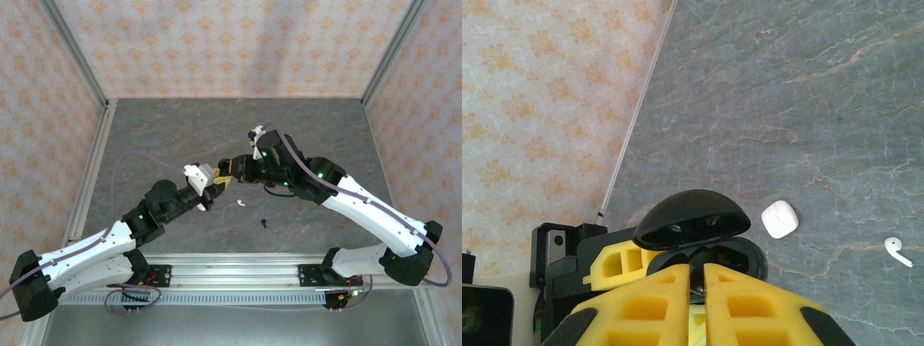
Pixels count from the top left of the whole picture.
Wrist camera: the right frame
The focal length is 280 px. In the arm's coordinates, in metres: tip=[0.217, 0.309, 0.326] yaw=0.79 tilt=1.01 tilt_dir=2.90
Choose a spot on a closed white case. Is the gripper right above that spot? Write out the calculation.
Closed white case: pixel (779, 219)
Where the gripper would land: (868, 274)
Offset right in the image ≈ -0.089 m
Offset up in the image ≈ 0.070 m
Image right, in the arm's axes = (cos(yaw), sin(yaw)) = (cos(0.79), sin(0.79)) = (0.704, 0.710)
Image up, in the arm's axes = (-sin(yaw), cos(yaw)) = (-0.710, 0.704)
Move = offset right · image right + offset up · image up = -0.089 · (0.704, 0.710) + 0.070 · (-0.710, 0.704) = (-0.112, -0.014) m
New position = tip + move = (0.217, 0.309) + (-0.112, -0.014) = (0.105, 0.295) m
Length of the move = √((-0.112)² + (-0.014)²) = 0.113 m
Lined up (within 0.02 m)? 0.113 ≥ 0.02, so no
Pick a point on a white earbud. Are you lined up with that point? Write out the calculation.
White earbud: pixel (897, 249)
Where the gripper would land: (868, 274)
Offset right in the image ≈ 0.033 m
Offset up in the image ≈ 0.026 m
Image right, in the arm's axes = (cos(yaw), sin(yaw)) = (cos(0.79), sin(0.79)) = (0.704, 0.710)
Image up, in the arm's axes = (-sin(yaw), cos(yaw)) = (-0.710, 0.704)
Move = offset right · image right + offset up · image up = 0.033 · (0.704, 0.710) + 0.026 · (-0.710, 0.704) = (0.005, 0.042) m
New position = tip + move = (0.217, 0.309) + (0.005, 0.042) = (0.222, 0.351) m
Length of the move = √(0.005² + 0.042²) = 0.042 m
Lined up (within 0.02 m)? 0.042 ≥ 0.02, so no
